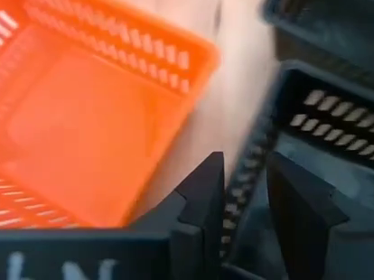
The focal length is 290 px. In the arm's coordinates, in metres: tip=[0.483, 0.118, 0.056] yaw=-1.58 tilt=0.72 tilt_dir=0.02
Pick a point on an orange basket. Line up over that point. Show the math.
Orange basket: pixel (71, 108)
Where the gripper would land: (248, 175)
Error right in the image ≈ -0.108 m
Error up in the image ≈ 0.049 m
Image right, in the arm's axes = (cos(yaw), sin(yaw)) = (cos(-1.58), sin(-1.58)) = (-0.009, -1.000)
Image up, in the arm's axes = (-sin(yaw), cos(yaw)) = (1.000, -0.009)
Move = error right × image right + error up × image up = -0.108 × (-0.009, -1.000) + 0.049 × (1.000, -0.009) = (0.050, 0.108) m
Target = tip + move = (0.483, 0.118) + (0.050, 0.108) = (0.533, 0.226) m
Distance to move = √(0.050² + 0.108²) = 0.119 m
Lined up already (within 0.02 m)? 0.119 ≥ 0.02, so no
